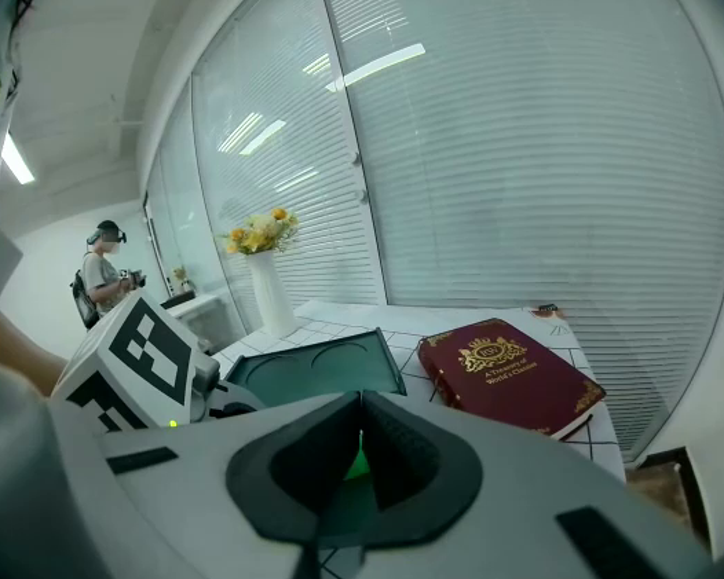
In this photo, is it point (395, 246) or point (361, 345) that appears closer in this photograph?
point (361, 345)

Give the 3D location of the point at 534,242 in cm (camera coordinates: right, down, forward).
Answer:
(39.9, -10.8, 39.5)

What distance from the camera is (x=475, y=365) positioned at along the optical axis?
9.71 inches

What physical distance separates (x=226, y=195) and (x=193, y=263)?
0.942 meters

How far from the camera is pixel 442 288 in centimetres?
54.7

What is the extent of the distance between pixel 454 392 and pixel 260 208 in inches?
35.93

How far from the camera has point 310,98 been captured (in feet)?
1.702

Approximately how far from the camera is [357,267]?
0.646 metres

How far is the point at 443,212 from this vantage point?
481 millimetres

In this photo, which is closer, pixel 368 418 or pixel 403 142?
pixel 368 418

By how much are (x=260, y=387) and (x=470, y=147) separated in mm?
621

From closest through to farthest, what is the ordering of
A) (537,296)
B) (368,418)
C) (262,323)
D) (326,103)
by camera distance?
(368,418), (537,296), (326,103), (262,323)

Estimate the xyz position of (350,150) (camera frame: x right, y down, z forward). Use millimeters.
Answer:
(-32, -390, 519)

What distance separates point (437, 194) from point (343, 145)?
30.7cm

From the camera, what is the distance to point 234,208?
89.8 cm

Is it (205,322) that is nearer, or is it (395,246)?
(395,246)

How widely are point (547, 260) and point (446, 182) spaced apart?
0.304 metres

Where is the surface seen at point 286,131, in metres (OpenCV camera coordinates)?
(-0.262, -0.556, 0.603)

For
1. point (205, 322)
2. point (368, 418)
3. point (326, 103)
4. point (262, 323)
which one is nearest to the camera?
point (368, 418)

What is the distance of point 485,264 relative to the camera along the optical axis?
47.1 cm

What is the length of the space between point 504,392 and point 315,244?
0.659 meters

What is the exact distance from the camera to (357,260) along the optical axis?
638mm

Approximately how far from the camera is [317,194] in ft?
2.071
